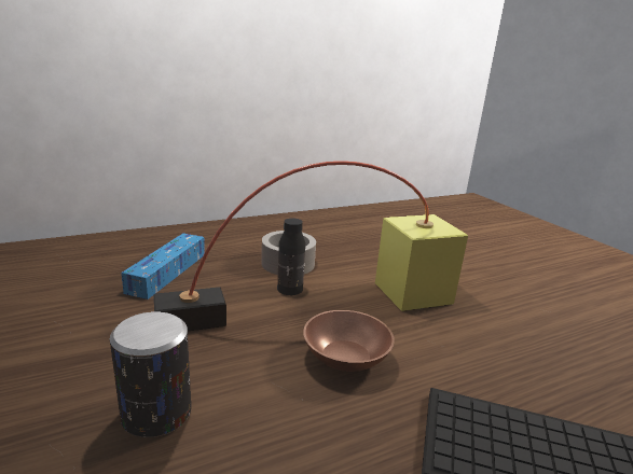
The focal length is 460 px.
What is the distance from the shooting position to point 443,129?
1.315 meters

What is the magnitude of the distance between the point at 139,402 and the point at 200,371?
12.7cm

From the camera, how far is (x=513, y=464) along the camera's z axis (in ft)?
1.483

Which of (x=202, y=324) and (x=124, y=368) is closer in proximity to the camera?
(x=124, y=368)

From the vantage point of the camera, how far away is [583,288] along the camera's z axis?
0.854 m

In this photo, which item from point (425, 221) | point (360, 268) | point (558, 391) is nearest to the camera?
point (558, 391)

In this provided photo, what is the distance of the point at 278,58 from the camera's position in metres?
1.024

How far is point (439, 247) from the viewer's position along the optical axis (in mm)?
707

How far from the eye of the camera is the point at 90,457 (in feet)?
1.444

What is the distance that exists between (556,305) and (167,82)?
2.782 feet

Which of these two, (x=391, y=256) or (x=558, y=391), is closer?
(x=558, y=391)

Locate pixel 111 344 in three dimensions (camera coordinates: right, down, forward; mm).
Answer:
(-197, 103, 436)

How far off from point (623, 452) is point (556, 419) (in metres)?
0.064

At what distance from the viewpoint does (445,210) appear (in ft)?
4.028

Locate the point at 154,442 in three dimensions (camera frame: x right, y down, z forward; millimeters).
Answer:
(-165, 210, 462)

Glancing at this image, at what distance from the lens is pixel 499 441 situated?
47.6 cm

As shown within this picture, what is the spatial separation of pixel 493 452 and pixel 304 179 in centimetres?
81.9
